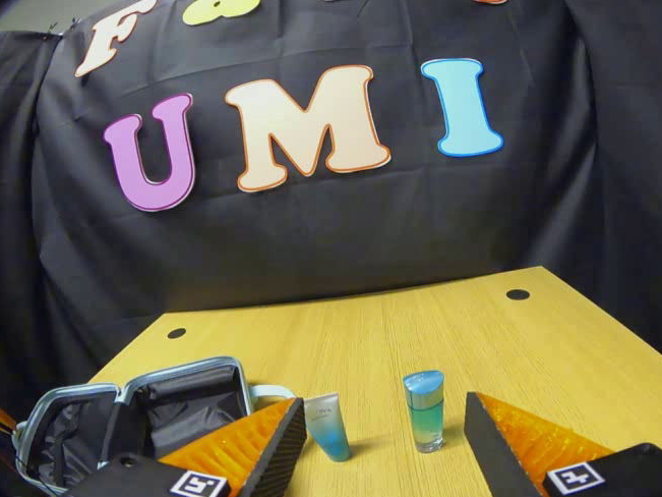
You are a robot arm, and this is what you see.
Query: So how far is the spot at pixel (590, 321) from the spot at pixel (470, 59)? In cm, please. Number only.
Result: 82.1
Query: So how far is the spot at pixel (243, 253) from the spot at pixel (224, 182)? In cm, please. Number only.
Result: 21.0
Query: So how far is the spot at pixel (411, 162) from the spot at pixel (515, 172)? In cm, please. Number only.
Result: 29.3
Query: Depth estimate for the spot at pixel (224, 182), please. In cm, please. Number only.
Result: 77.9
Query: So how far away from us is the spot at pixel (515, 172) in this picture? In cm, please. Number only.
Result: 75.7
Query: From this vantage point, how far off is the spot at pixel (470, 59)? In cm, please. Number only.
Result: 71.2
